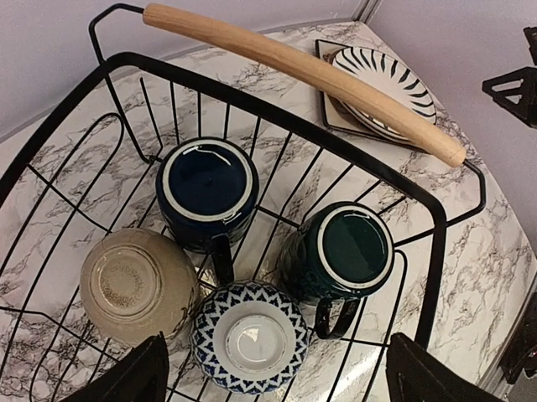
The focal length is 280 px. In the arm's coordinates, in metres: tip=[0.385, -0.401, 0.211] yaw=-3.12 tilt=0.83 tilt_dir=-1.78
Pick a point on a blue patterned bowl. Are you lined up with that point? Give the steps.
Blue patterned bowl: pixel (248, 335)
Going straight down, the gripper lands at: (239, 331)
Offset right in the image ≈ 0.007 m
Offset up in the image ≈ -0.003 m
Image right, in the arm's axes = (cos(yaw), sin(yaw)) = (cos(-3.12), sin(-3.12)) = (-1.000, -0.022)
Image up, in the arm's axes = (-sin(yaw), cos(yaw)) = (0.022, -1.000)
Move = offset right × image right + offset up × image up = 0.007 × (-1.000, -0.022) + (-0.003) × (0.022, -1.000) = (-0.007, 0.003) m
Goal = tip + move = (0.385, -0.401) + (-0.007, 0.003) = (0.378, -0.398) m
Length of the move = √((-0.007)² + 0.003²) = 0.008 m
Lined up (within 0.02 m)? 0.008 < 0.02, so yes
